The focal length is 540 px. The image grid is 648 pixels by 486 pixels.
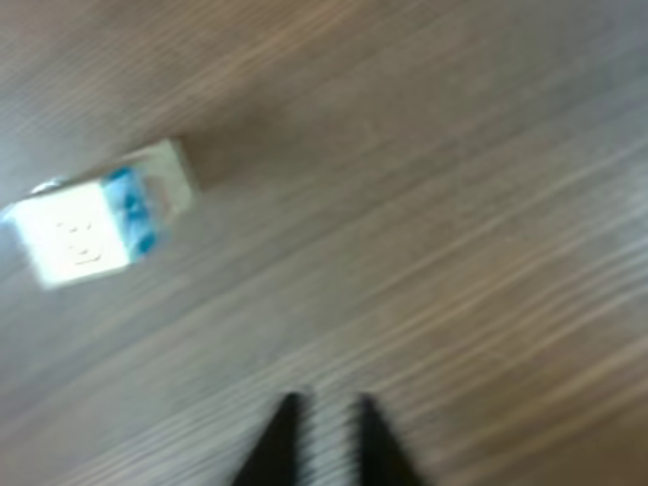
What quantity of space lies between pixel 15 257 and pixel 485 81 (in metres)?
0.245

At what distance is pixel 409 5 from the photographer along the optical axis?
23.5cm

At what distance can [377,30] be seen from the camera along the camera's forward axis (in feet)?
0.780

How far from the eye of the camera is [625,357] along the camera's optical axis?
0.293m

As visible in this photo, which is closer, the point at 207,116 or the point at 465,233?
the point at 207,116

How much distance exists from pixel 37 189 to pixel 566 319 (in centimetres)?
27.7

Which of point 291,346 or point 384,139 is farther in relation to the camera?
point 291,346

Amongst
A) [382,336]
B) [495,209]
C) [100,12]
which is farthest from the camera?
[382,336]

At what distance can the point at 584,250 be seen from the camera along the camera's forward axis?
10.73 inches

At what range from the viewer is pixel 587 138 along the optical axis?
25.4cm

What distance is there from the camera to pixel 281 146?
0.833 ft

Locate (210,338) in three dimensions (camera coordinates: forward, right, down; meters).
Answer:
(0.286, -0.059, 0.050)

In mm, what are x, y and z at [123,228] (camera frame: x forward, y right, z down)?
(172, -64, -5)

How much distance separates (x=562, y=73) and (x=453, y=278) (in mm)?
112

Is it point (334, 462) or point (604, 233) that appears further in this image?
point (334, 462)

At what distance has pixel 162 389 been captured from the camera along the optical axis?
11.64 inches

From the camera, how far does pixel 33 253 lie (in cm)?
26.9

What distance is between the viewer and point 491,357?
0.292 m

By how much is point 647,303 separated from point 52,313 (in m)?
0.313

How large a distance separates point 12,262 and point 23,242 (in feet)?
0.043

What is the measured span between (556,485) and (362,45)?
10.80 inches

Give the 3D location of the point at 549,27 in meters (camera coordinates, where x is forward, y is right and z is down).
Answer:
(0.238, 0.103, -0.098)

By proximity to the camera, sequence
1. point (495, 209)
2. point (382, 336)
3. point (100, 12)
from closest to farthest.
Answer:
point (100, 12) < point (495, 209) < point (382, 336)
